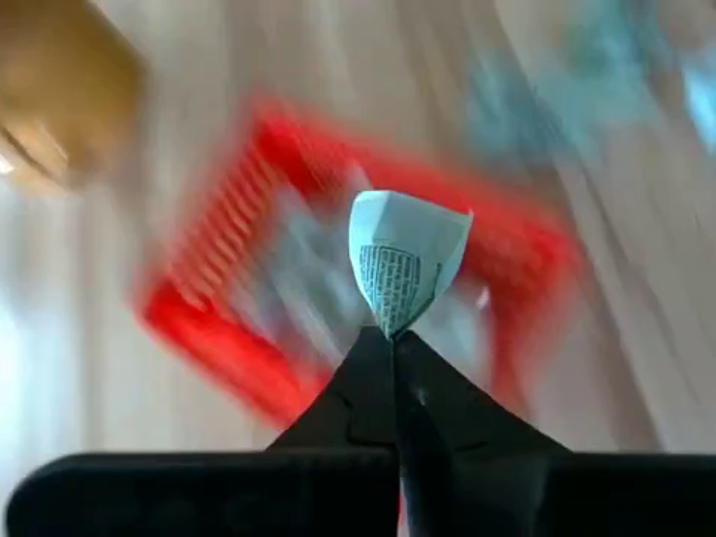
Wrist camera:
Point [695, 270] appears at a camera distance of 20.1 cm.
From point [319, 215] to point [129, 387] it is 14.2 cm.
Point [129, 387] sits 26.1 cm from the camera.
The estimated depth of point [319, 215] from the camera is 23.9 cm.
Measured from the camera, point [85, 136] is 29.9 cm away.
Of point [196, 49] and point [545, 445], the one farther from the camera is point [196, 49].
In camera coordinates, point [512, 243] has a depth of 19.2 cm.
